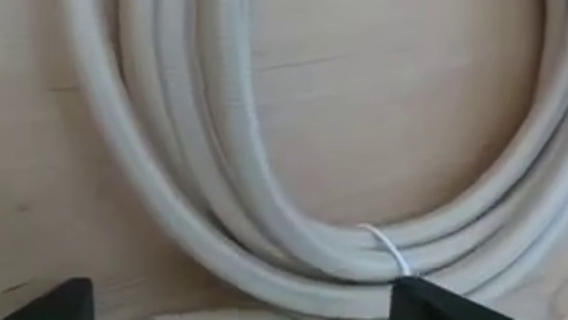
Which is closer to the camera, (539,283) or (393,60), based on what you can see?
(393,60)

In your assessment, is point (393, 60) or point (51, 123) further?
point (393, 60)

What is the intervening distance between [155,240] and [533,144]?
10.5 centimetres

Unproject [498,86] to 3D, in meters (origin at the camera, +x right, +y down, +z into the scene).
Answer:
(0.054, -0.019, 0.166)

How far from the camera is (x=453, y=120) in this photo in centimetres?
15.8

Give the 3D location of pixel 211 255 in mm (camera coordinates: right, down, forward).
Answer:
(-15, 19, 119)

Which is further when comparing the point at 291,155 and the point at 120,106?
the point at 291,155

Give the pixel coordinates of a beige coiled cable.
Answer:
(365, 95)

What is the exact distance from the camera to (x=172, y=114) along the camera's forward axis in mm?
114

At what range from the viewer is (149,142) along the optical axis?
0.11 meters

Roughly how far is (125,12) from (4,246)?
4.7cm

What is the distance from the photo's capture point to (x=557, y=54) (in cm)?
17.4

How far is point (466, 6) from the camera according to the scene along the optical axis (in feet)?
0.52

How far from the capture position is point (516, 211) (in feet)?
0.56

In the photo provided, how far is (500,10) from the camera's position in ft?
0.54

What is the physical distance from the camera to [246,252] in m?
0.13

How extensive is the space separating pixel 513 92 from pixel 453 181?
31mm

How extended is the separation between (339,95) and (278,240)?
1.38 inches
